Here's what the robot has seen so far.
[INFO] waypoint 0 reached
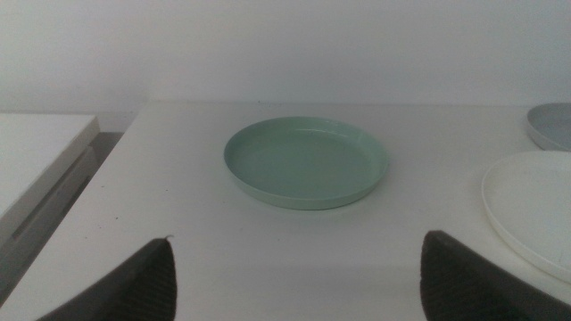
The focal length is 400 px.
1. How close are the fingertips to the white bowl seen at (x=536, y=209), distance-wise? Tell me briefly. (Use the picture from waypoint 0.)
37.9 centimeters from the fingertips.
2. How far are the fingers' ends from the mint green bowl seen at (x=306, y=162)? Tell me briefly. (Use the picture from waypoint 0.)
Approximately 35.9 centimeters.
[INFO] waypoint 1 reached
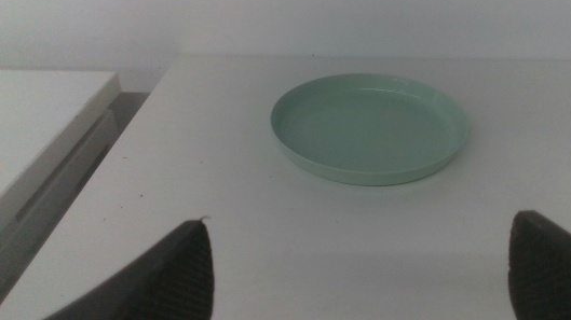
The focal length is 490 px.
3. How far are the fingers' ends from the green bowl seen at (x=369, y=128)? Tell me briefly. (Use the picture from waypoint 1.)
36.0 centimeters away.
